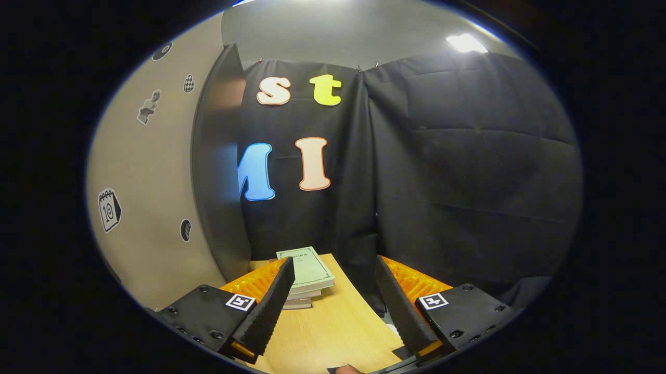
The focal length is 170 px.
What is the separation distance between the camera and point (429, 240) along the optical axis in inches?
23.49

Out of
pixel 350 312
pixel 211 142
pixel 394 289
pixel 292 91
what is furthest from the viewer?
pixel 292 91

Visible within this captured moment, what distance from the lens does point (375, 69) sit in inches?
29.10

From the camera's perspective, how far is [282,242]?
793mm

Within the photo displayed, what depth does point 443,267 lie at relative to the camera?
21.03 inches

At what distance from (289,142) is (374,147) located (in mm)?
425

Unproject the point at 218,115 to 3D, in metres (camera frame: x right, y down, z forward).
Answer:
(-0.282, -0.210, 0.291)

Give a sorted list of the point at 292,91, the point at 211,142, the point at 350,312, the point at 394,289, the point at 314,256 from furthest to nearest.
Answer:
the point at 292,91, the point at 314,256, the point at 350,312, the point at 211,142, the point at 394,289

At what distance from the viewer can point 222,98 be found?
0.289 metres

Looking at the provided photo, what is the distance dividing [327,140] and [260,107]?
40.4cm

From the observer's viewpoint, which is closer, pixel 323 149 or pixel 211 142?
pixel 211 142

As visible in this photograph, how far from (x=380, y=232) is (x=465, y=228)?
422mm

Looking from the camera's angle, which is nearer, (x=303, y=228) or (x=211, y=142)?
(x=211, y=142)

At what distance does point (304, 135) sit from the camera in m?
0.775

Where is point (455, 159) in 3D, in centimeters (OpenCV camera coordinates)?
(47.1, -14.0, 51.1)

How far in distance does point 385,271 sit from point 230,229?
44.9cm

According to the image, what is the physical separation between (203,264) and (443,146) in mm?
847

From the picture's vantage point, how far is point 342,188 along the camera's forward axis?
0.861 meters

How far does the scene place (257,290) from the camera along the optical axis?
3.15 inches

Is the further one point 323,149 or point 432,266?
point 323,149

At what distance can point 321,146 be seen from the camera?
0.807 meters

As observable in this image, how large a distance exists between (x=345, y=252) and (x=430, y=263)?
0.500 meters

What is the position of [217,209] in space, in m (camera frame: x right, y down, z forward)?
(-0.276, 0.048, 0.321)
